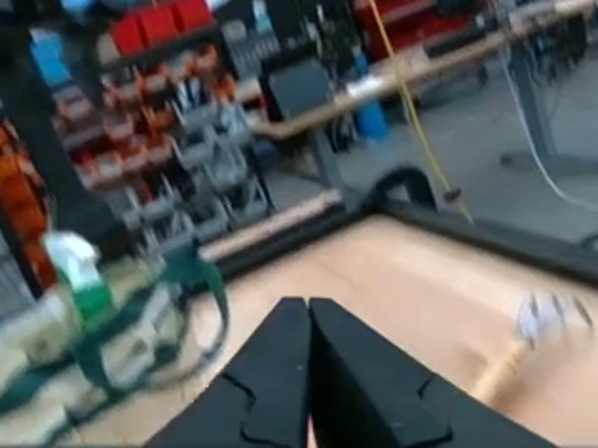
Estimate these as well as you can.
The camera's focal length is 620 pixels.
How much more distant from the viewpoint is the point at (x=443, y=166) than the point at (x=496, y=342)?
About 3.35 meters further away.
How much more distant from the viewpoint is the point at (x=530, y=181) than the point at (x=99, y=306)?
About 2.69 meters further away.
How much more distant from the viewpoint is the point at (x=29, y=196) than the point at (x=572, y=441)?
About 2.23 meters further away.
what is distance of the point at (x=490, y=48) to the camera
About 2.69 meters from the camera.
